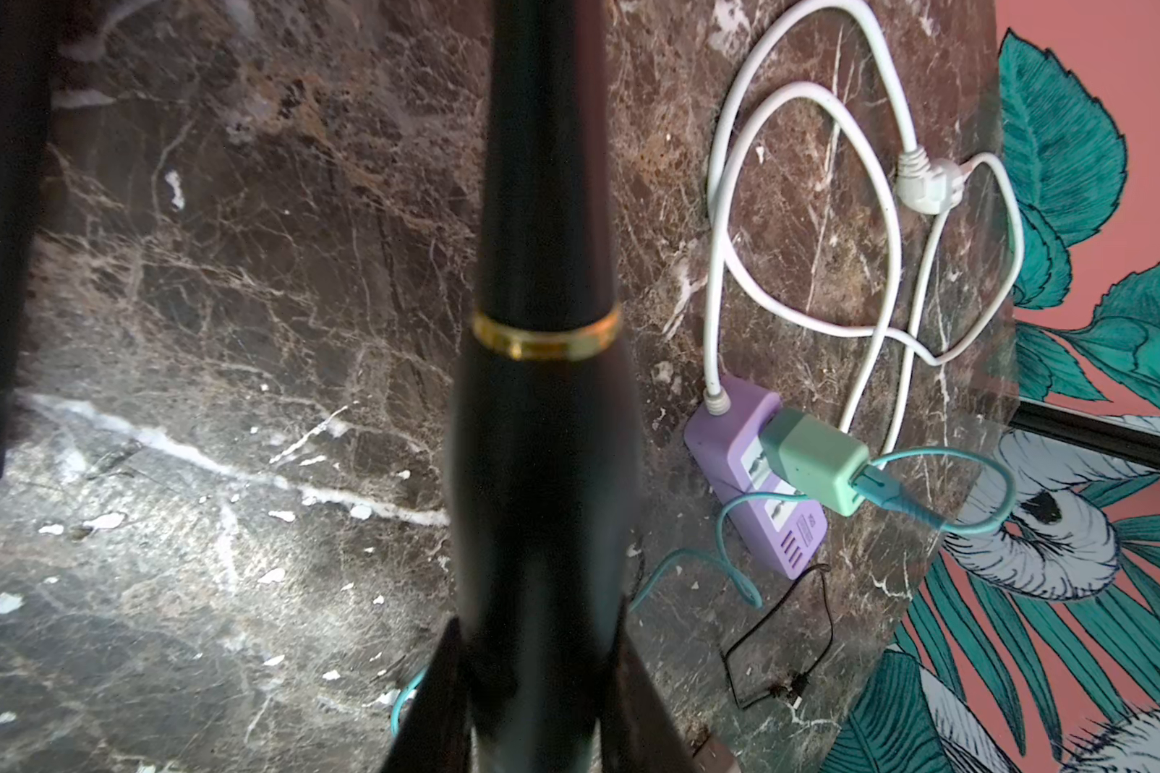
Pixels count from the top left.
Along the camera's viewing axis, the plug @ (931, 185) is 33 centimetres out.
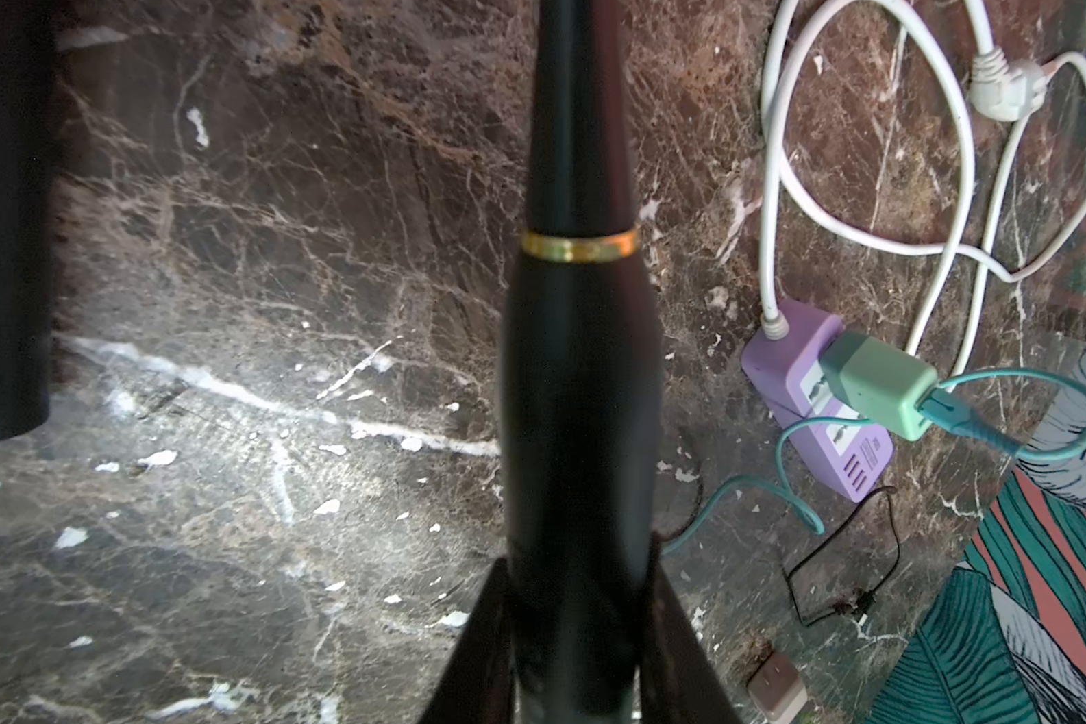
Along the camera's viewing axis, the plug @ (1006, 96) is 30 centimetres out.
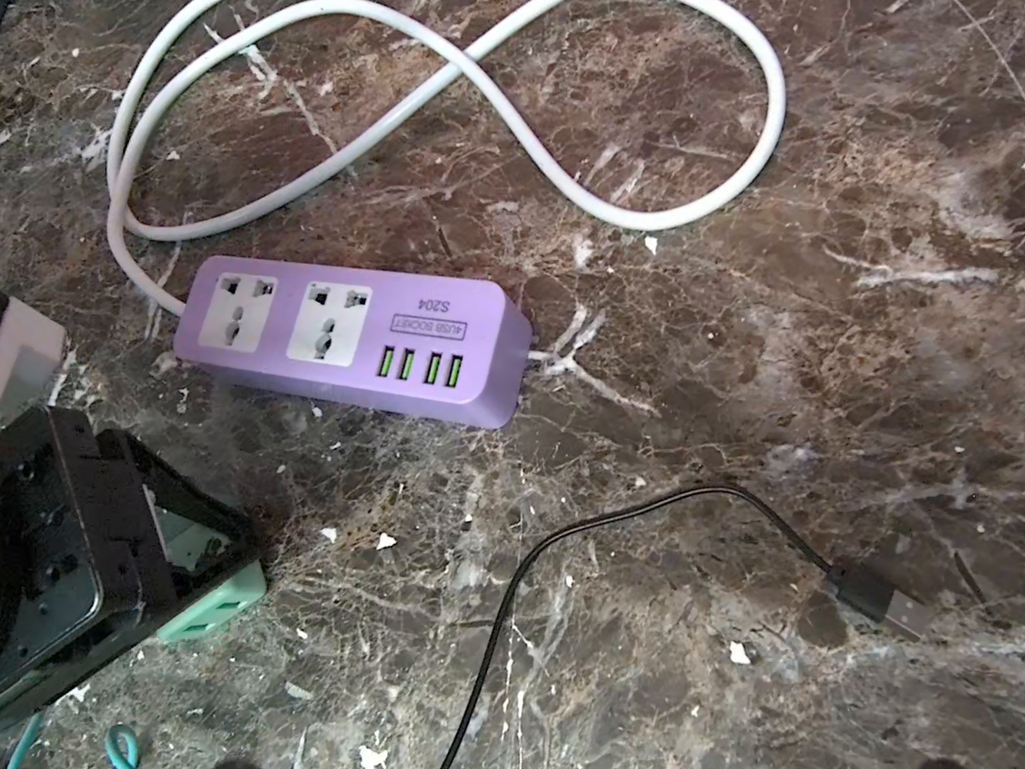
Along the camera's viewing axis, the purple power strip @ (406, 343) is 26 centimetres out.
